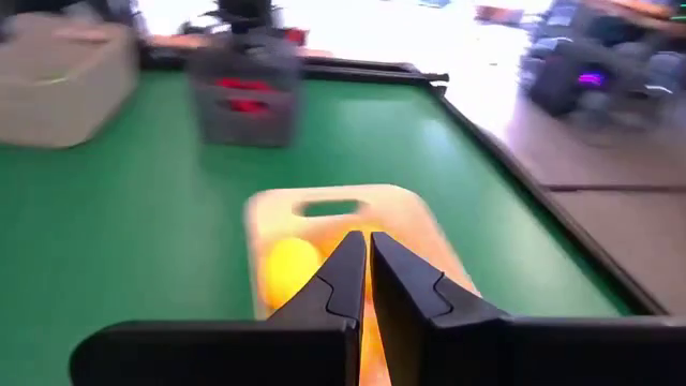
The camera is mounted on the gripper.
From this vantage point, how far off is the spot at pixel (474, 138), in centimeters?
approximately 57.6cm

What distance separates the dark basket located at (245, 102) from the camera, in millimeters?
approximately 407mm

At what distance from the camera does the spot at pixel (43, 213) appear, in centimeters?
approximately 31.5cm

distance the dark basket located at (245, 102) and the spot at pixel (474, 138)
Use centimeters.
approximately 37.3cm

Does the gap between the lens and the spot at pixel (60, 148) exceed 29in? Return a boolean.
false

